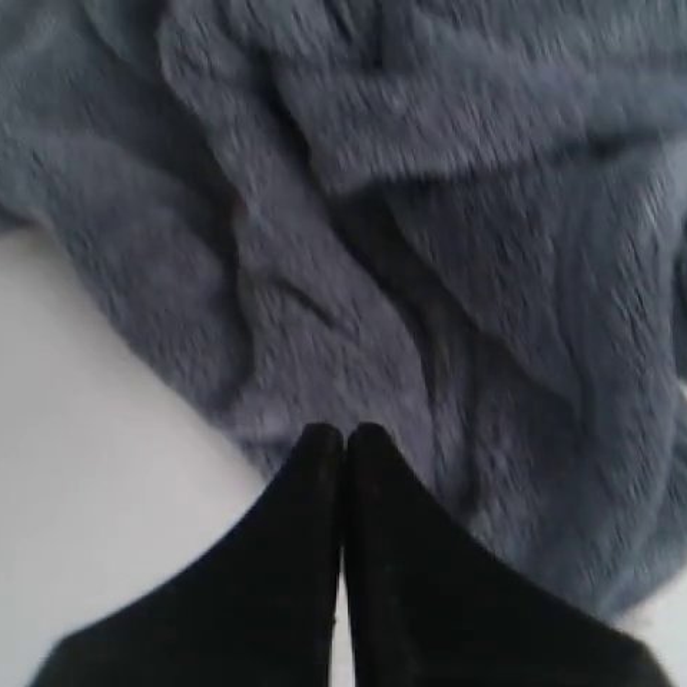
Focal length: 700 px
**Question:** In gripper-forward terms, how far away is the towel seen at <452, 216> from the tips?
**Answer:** 7.1 centimeters

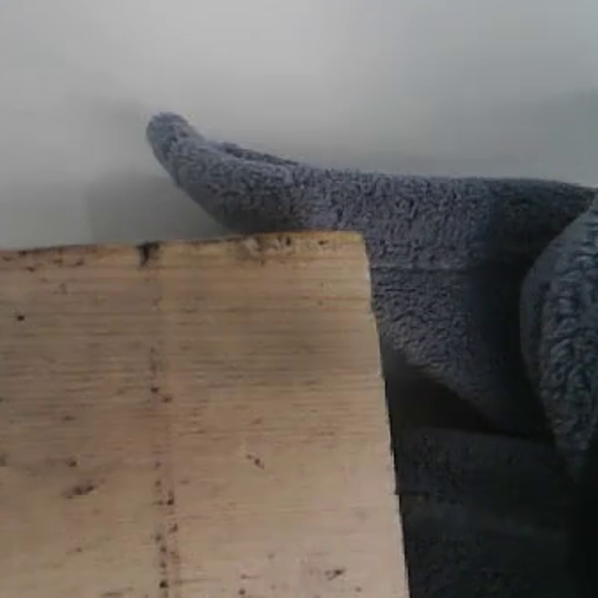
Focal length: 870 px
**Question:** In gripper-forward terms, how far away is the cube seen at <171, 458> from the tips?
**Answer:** 3.4 centimeters

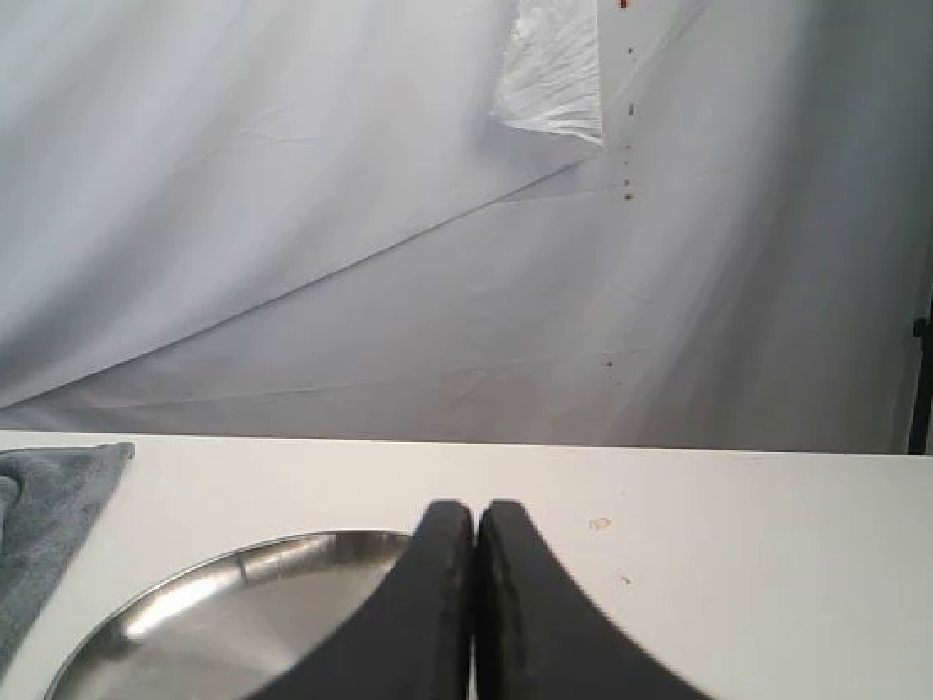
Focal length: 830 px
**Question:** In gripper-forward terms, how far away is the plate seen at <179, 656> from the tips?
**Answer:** 27.5 centimeters

